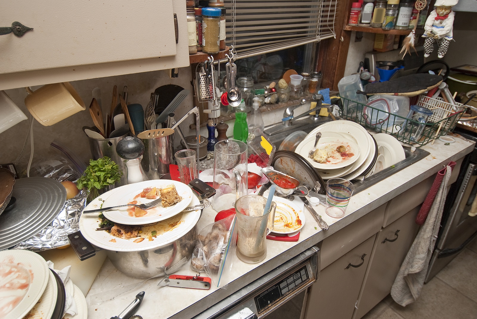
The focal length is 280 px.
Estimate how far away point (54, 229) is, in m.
0.75
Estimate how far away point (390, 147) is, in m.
1.38
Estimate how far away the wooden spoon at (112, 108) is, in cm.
100.4
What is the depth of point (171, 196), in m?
0.80
